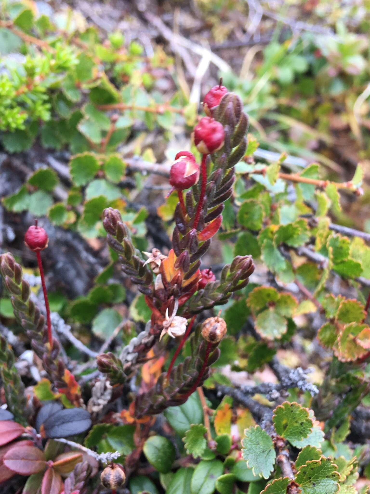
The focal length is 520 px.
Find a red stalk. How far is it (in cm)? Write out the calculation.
Position in the image: (45, 298)
Endpoints: (38, 251), (52, 347)
Apparent size = √((52 − 38)² + (347 − 251)²) = 97 px
Real size ≈ 1.6 cm
Depth = focal length × real size ÷ apparent size = 520 × 1.6 ÷ 97 = 8.6 cm
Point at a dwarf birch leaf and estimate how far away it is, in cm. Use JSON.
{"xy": [258, 451], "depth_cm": 8.2}
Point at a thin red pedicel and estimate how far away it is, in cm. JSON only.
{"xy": [201, 191], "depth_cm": 7.0}
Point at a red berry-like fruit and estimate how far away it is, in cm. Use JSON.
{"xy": [184, 171], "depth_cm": 6.9}
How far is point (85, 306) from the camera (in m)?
0.119
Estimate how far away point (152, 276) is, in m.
0.083
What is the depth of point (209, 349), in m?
0.077
